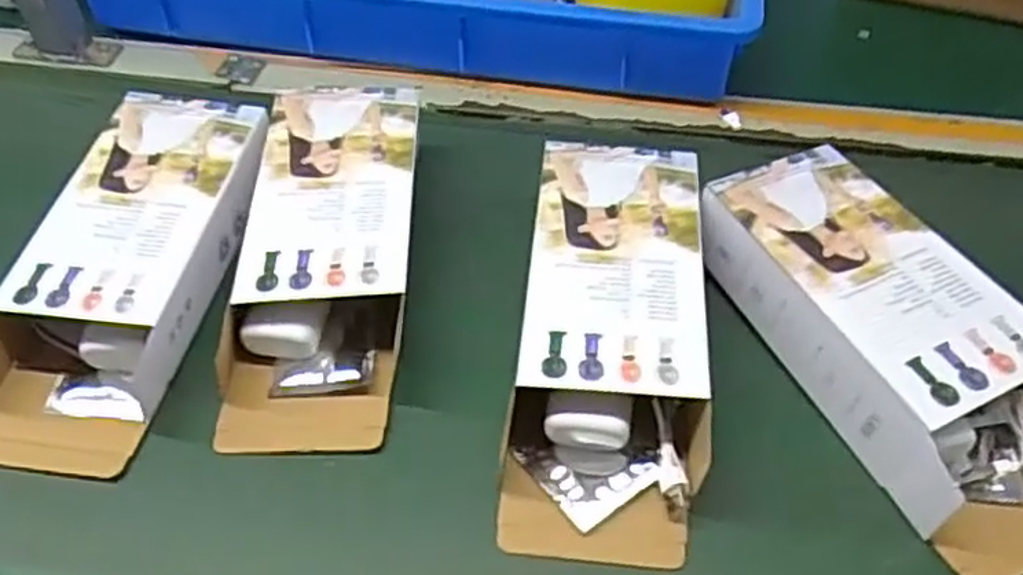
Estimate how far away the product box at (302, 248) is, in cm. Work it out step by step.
Opposite edges: (333, 86), (300, 453)
Physical span ≈ 22.7 cm
Span in pixels = √((333 − 300)² + (453 − 86)²) = 368 px
Focal length ≈ 870 px
Depth = focal length × physical span ÷ span in pixels = 870 × 22.7 ÷ 368 = 53.7 cm
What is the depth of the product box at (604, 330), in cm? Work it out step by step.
Opposite edges: (639, 147), (593, 563)
Physical span ≈ 23.6 cm
Span in pixels = √((639 − 593)² + (563 − 147)²) = 419 px
Depth = focal length × physical span ÷ span in pixels = 870 × 23.6 ÷ 419 = 49.0 cm
